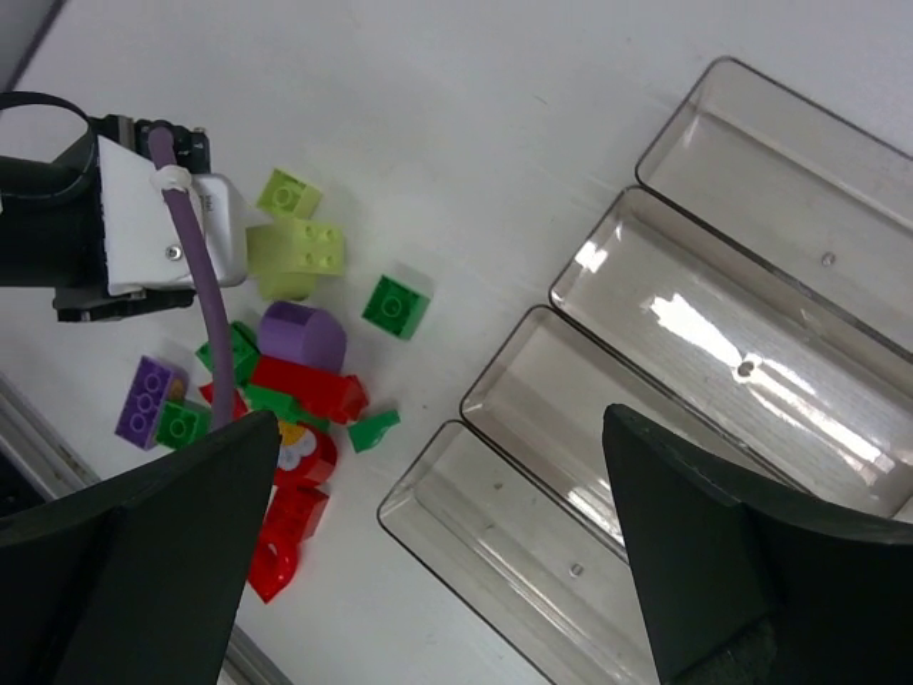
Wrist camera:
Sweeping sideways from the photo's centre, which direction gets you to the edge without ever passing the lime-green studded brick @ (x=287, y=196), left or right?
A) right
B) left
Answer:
A) right
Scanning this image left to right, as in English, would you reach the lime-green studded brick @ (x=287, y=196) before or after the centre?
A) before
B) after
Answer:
A) before
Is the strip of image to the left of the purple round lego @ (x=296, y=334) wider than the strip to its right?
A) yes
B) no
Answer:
B) no
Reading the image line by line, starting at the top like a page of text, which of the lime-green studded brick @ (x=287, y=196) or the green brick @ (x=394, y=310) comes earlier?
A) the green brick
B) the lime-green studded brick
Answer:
B) the lime-green studded brick
